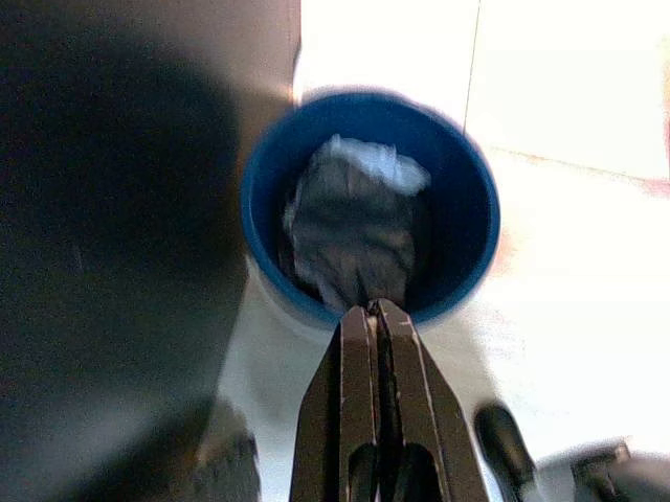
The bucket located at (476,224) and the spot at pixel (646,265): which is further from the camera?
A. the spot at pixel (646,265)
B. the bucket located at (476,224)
A

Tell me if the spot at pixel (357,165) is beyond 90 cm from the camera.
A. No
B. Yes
A

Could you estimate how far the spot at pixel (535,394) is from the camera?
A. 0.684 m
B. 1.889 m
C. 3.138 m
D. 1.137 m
A

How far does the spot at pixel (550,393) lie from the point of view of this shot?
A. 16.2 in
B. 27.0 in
B

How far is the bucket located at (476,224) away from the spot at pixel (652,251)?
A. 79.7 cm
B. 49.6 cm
B

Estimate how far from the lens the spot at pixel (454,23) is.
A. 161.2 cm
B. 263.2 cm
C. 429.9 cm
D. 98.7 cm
D

